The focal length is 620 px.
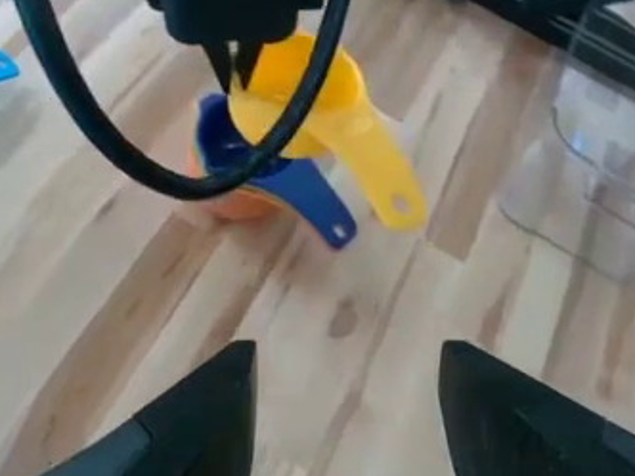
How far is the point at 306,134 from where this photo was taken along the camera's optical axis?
0.319 metres

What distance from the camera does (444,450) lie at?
435 mm

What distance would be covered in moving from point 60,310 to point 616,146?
53.8cm

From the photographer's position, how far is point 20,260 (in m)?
0.422

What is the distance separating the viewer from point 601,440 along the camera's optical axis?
0.070 meters

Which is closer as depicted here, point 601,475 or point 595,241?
point 601,475

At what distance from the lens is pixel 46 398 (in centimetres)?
38.4

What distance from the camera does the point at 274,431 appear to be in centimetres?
41.1

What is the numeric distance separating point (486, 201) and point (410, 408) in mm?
206

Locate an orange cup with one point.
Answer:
(236, 201)

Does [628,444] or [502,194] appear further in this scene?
[502,194]

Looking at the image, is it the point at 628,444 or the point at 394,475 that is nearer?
the point at 628,444

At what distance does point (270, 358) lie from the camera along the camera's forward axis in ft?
1.427

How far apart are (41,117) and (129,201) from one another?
0.328ft

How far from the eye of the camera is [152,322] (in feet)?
1.395

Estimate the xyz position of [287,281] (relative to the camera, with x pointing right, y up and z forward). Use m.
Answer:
(-0.023, -0.033, 0.466)

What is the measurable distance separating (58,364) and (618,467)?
392 mm

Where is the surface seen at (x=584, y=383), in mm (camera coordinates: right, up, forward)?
(211, -115, 490)
